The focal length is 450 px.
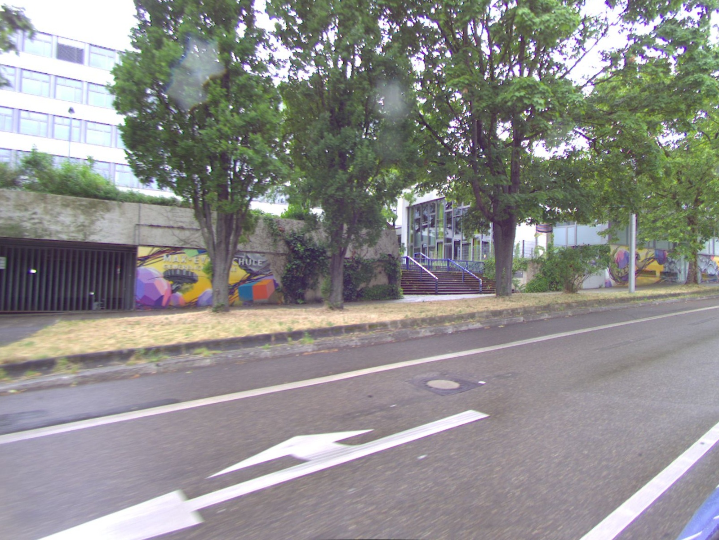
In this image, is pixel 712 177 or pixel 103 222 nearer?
pixel 103 222

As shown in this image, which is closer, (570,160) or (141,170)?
(141,170)

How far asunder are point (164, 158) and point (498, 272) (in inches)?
490

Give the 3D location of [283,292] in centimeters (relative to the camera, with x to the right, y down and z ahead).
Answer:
(-329, 94, 1958)

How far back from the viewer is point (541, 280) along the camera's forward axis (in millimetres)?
29108

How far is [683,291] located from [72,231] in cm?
2665

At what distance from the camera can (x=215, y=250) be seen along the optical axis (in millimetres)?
12372

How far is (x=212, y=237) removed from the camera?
12508 millimetres

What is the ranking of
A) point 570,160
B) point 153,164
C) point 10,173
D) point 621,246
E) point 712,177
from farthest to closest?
1. point 621,246
2. point 712,177
3. point 570,160
4. point 10,173
5. point 153,164

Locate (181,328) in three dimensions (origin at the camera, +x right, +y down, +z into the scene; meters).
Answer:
(-3.45, 1.10, 8.79)

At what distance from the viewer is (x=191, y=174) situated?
12282 millimetres

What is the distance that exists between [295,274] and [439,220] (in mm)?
35472

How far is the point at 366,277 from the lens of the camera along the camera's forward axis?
71.0 ft

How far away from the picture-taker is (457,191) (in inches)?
961

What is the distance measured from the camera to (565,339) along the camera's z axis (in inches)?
374

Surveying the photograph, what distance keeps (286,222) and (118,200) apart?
650 centimetres

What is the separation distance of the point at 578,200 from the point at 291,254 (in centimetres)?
1224

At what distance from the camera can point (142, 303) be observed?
664 inches

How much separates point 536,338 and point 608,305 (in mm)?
8098

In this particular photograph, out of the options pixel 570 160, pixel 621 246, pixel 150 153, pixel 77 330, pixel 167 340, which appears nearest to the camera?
pixel 167 340

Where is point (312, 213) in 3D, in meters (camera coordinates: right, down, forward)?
(-1.25, -1.49, 12.16)

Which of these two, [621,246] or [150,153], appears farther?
[621,246]

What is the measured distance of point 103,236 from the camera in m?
16.3
